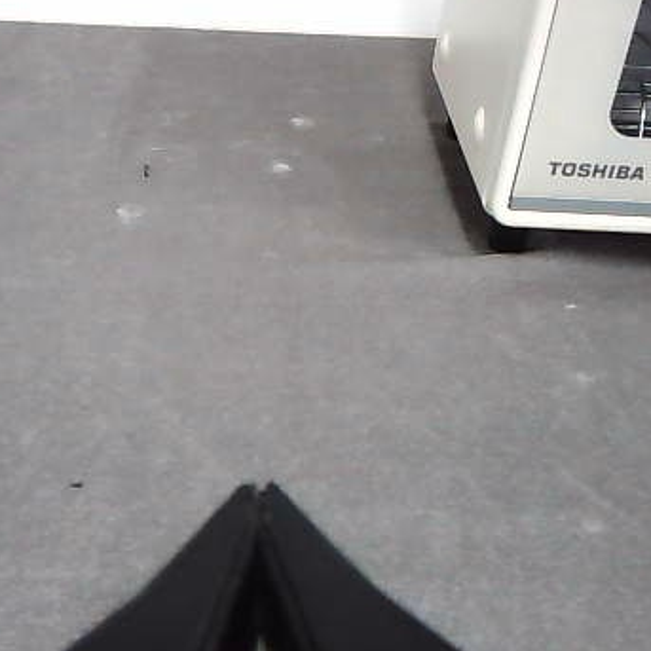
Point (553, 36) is 0.105 m above the table.
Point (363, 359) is 0.000 m above the table.
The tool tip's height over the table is 0.110 m.
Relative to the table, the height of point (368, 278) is 0.000 m.
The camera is 0.206 m above the table.
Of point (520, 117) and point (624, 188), point (520, 117) is higher.
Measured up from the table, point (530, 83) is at 0.085 m.
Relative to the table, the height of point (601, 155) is 0.057 m.
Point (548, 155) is 0.055 m above the table.
